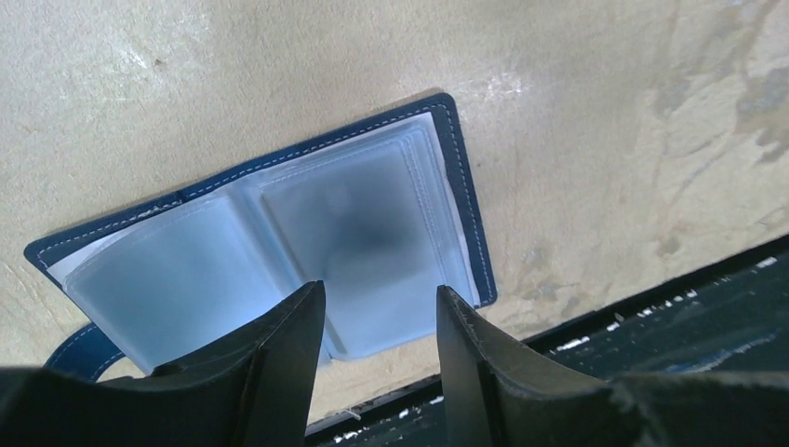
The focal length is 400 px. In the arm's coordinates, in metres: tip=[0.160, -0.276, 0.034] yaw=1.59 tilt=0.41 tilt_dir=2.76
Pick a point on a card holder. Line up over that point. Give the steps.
Card holder: at (346, 216)
Spot straight below the gripper: (373, 266)
Gap right in the image ~ -0.010 m
Gap up in the image ~ 0.023 m
Image right, in the arm's axes = (cos(yaw), sin(yaw)) = (cos(1.59), sin(1.59)) = (-0.019, 1.000)
Image up, in the arm's axes = (-sin(yaw), cos(yaw)) = (-1.000, -0.019)
Move = gap right * image right + gap up * image up = -0.010 * (-0.019, 1.000) + 0.023 * (-1.000, -0.019) = (-0.023, -0.010) m
Target = tip + move = (0.160, -0.276) + (-0.023, -0.010) = (0.137, -0.286) m
Distance to move = sqrt((-0.023)**2 + (-0.010)**2) = 0.025 m
Already lined up (within 0.02 m)? 0.025 >= 0.02, so no
